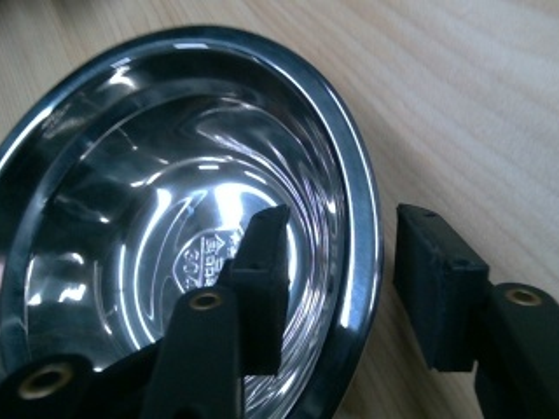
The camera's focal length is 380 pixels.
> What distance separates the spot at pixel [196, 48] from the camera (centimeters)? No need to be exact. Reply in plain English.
From the lens, the spot at pixel [196, 48] is about 10 cm away.
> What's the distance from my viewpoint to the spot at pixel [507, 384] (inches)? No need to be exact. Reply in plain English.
From the viewpoint of this photo, the spot at pixel [507, 384] is 2 in away.
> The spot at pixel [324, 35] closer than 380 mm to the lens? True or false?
true
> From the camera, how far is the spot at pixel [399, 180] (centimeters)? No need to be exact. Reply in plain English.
Seen from the camera, the spot at pixel [399, 180] lies at a depth of 13 cm.
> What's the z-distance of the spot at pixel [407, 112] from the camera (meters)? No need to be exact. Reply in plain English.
Relative to the camera, the spot at pixel [407, 112] sits at a depth of 0.13 m.
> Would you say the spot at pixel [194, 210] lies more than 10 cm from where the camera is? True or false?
true
